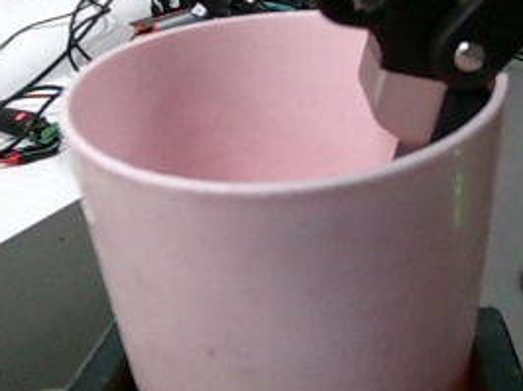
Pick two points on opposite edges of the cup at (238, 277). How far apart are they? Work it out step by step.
True size ~ 5.7 cm
Edges: (98, 260), (476, 307)
Size in the image = sqrt((476 - 98)**2 + (307 - 260)**2) = 381 px
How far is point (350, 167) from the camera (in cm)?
15.5
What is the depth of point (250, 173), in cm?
15.4
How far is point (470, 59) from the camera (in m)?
0.13
